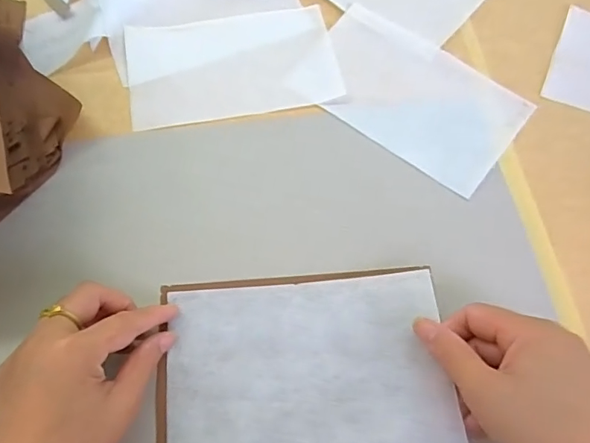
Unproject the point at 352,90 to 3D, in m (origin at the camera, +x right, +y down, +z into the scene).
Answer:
(0.046, -0.108, 0.399)

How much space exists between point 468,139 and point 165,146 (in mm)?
242

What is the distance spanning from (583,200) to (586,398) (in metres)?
0.185

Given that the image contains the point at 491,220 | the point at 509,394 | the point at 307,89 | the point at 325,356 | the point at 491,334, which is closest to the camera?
the point at 509,394

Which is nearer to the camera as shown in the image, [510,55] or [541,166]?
[541,166]

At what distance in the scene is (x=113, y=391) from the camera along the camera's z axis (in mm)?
255

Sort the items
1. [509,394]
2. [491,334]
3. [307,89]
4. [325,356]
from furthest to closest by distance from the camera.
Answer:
[307,89], [325,356], [491,334], [509,394]

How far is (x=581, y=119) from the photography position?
15.88 inches

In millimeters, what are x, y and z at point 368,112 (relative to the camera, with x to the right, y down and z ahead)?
(58, -89, 394)

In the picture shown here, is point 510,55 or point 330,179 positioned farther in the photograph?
point 510,55

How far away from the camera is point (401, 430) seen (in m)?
0.290

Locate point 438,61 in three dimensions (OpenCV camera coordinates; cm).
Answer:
(11.9, -13.5, 41.6)

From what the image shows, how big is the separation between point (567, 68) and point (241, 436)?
0.413 metres

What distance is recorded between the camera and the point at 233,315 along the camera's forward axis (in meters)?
0.319

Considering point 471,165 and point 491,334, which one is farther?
point 471,165

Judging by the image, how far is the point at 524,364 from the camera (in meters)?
0.257

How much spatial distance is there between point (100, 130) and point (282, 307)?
0.678 feet

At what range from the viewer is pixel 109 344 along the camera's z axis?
26.0cm

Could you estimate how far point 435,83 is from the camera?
0.405 m

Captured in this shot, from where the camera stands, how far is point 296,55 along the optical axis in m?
0.418

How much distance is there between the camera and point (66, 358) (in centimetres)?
23.8

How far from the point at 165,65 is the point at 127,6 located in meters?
0.065

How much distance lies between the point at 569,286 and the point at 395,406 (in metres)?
0.151
